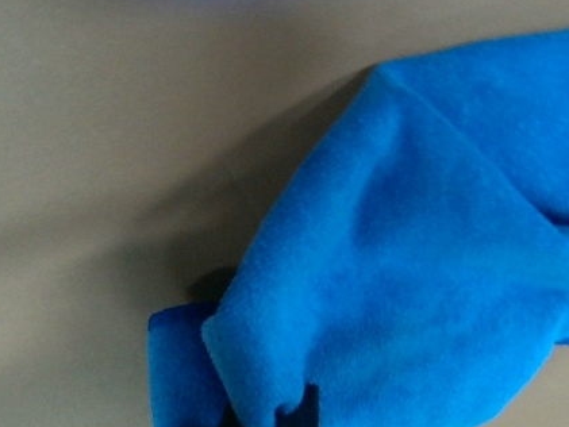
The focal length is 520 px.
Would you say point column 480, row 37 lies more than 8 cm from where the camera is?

Yes.

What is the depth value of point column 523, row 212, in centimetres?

About 15.3 cm.

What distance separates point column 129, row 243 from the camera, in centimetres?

About 16.9 cm.

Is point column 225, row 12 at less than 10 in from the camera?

Yes.

